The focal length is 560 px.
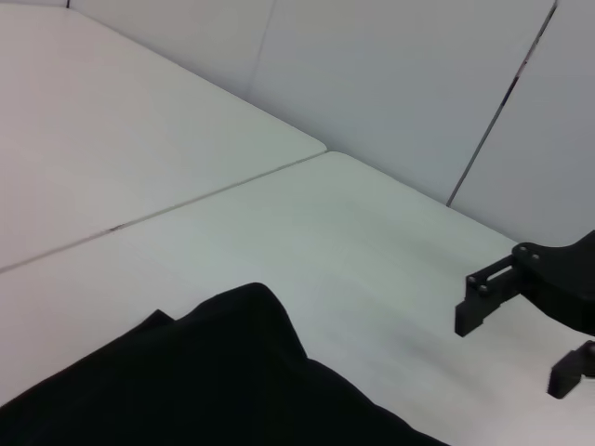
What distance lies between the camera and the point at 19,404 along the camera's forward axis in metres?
0.311

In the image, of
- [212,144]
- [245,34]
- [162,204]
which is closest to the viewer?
[162,204]

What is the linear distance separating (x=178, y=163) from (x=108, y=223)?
0.554ft

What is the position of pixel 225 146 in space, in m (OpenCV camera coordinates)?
(-0.085, -0.105, 0.736)

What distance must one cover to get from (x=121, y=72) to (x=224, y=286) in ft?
1.616

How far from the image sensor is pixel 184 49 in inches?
37.93

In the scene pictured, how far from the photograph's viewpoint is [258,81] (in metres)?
0.920

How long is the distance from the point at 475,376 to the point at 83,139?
0.454 m

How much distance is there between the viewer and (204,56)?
3.117ft

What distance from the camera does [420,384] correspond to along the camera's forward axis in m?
0.448

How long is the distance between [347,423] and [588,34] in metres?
0.574

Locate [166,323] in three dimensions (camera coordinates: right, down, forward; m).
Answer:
(-0.089, 0.070, 0.405)

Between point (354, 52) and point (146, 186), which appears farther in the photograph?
point (354, 52)

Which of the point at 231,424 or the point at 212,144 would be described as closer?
the point at 231,424

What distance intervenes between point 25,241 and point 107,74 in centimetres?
43.8

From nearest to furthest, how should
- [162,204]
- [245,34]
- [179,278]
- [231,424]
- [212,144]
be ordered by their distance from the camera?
[231,424], [179,278], [162,204], [212,144], [245,34]

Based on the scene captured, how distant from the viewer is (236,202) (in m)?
0.612

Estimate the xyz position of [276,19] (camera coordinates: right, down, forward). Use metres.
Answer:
(-0.022, -0.318, 0.870)

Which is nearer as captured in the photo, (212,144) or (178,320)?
(178,320)

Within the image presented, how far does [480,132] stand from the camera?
78.4cm

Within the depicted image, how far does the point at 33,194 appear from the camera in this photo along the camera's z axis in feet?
1.602

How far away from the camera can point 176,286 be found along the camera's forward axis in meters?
0.447

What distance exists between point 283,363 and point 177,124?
43.4 cm
